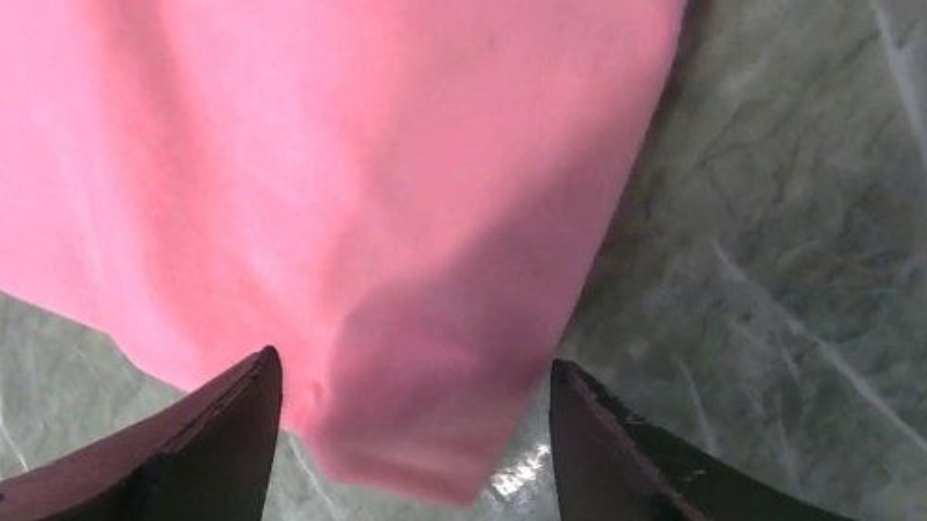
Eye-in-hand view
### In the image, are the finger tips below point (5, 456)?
No.

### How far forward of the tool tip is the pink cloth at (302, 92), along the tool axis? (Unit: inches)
1.8 inches.

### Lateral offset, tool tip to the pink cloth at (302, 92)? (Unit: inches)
Should be 0.9 inches left.

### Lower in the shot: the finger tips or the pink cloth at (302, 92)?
The finger tips are lower in the shot.

